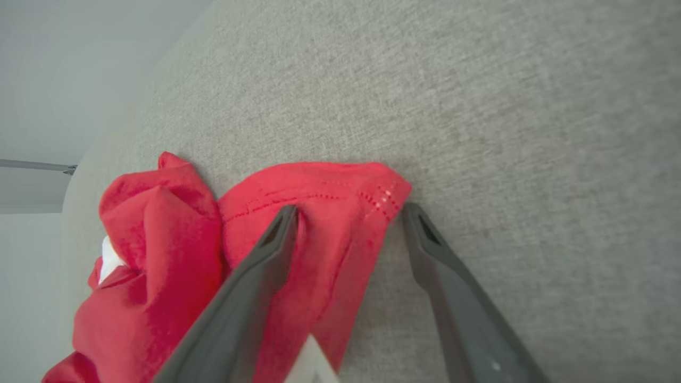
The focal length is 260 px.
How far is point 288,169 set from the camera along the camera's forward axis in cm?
12.1

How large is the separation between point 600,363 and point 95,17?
2.470 ft

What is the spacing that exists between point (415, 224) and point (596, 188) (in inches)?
2.01

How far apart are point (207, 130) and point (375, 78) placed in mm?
119

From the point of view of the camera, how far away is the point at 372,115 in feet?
0.35

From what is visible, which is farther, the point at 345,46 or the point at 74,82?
the point at 74,82

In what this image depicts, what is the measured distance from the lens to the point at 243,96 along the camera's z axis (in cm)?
15.3

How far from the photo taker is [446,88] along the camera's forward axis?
0.308ft

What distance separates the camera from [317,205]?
107 mm

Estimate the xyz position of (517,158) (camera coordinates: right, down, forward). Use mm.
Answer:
(55, -10, 81)

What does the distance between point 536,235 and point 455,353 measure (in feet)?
0.14

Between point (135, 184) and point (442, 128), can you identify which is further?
point (135, 184)

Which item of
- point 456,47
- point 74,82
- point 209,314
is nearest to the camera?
point 209,314

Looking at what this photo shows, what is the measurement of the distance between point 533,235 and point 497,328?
0.03 m

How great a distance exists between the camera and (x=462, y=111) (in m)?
0.09

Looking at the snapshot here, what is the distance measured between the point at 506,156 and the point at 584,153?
20 millimetres

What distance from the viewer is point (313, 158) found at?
0.401 ft

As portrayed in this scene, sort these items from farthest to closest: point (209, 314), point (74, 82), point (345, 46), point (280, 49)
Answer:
point (74, 82) → point (280, 49) → point (345, 46) → point (209, 314)

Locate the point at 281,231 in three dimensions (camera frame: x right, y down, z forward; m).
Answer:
(-0.021, 0.014, 0.093)

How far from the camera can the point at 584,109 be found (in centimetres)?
7.3

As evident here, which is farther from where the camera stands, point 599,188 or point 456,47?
point 456,47

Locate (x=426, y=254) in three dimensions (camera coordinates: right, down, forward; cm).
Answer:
(2.6, 1.9, 8.1)

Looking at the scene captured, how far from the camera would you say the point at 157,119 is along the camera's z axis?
21.6 centimetres
